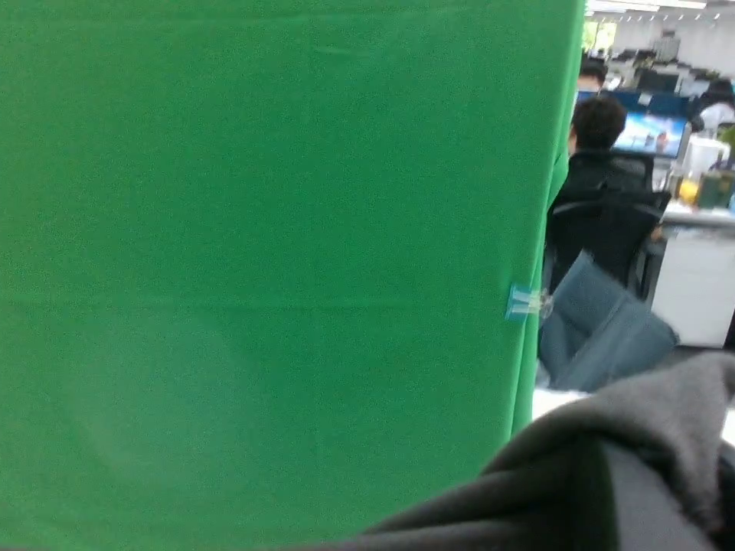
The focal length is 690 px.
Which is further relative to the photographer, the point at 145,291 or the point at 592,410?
the point at 145,291

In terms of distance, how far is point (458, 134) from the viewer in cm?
61.7

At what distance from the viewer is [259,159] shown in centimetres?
61.8

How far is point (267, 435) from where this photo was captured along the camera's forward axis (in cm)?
71.6

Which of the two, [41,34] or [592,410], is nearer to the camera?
[592,410]

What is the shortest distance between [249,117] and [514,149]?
0.774ft

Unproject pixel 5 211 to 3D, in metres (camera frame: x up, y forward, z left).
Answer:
(0.057, 0.628, 0.321)

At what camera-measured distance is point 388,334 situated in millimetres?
682

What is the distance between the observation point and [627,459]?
0.09 meters

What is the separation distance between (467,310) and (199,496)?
346mm

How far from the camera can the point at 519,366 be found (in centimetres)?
70.3

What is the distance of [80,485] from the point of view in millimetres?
730

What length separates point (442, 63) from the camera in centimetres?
59.6

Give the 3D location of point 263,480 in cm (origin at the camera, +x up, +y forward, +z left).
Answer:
(-21.7, 73.4, 11.0)

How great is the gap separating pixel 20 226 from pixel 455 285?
0.40 meters

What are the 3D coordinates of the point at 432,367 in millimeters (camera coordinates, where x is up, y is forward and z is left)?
(-93, 697, -65)

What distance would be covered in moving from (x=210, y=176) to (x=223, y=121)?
0.05 metres

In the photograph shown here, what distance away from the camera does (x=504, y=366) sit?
698 millimetres

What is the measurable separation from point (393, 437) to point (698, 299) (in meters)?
2.44

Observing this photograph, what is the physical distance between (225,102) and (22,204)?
0.20 metres
